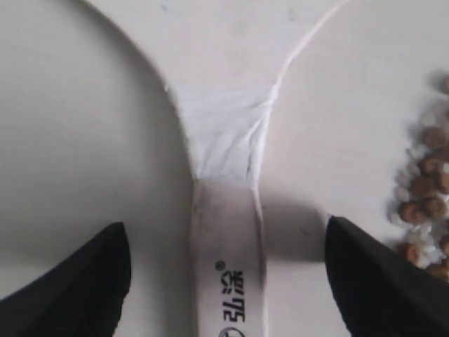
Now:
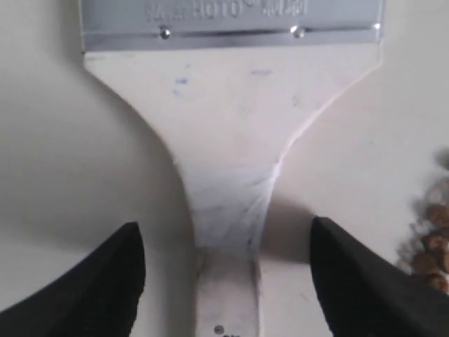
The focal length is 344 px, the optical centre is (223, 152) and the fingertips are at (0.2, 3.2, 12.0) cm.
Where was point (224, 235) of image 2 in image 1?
[222, 163]
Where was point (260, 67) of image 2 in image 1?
out of view
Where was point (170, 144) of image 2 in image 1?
[159, 65]
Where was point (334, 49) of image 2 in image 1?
out of view
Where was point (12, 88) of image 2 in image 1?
out of view
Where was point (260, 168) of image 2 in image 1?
[257, 90]
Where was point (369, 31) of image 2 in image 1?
out of view
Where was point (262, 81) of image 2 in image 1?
out of view
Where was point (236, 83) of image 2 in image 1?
out of view
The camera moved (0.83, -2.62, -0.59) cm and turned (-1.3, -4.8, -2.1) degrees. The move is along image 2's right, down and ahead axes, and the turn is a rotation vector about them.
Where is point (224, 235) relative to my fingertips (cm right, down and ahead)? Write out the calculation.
Match in image 1: (222, 163)
Lens distortion: small
Corrected for the turn = (222, 163) rotated by (1.3, 4.8, 2.1) degrees = (251, 156)
Disparity in y = 156 − 235 = -79 px
Pixels from centre = 156 − 152 = 4 px
Depth = (focal length × move down − pixels from centre × move ahead) ÷ disparity = (344 × (-2.62) − 4 × (-0.59)) ÷ (-79) = (-901.28 − (-2.36)) ÷ (-79) = -898.92 ÷ (-79) = 11.4 cm
Right of the camera = (x − centre x) × depth ÷ focal length = (224 − 223) × 11.4 ÷ 344 = 0.0 cm
Down from the camera = (y − centre y) × depth ÷ focal length = (235 − 152) × 11.4 ÷ 344 = 2.8 cm
Offset = (right, down, depth) − fingertips = (0.0, 2.8, 11.4) − (0.2, 3.2, 12.0) = (-0.2, -0.4, -0.6) cm
Would the fingertips close on that exact spot? yes
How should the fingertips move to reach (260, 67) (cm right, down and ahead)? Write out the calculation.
Match in image 1: out of view, so can't triangulate
Depth ≈ 10.7 cm
Right of the camera = (x − centre x) × depth ÷ focal length = (260 − 223) × 10.7 ÷ 344 = 1.2 cm
Down from the camera = (y − centre y) × depth ÷ focal length = (67 − 152) × 10.7 ÷ 344 = -2.6 cm
Offset = (right, down, depth) − fingertips = (1.2, -2.6, 10.7) − (0.2, 3.2, 12.0) = (1.0, -5.8, -1.3) cm
Would the fingertips close on that exact spot? no
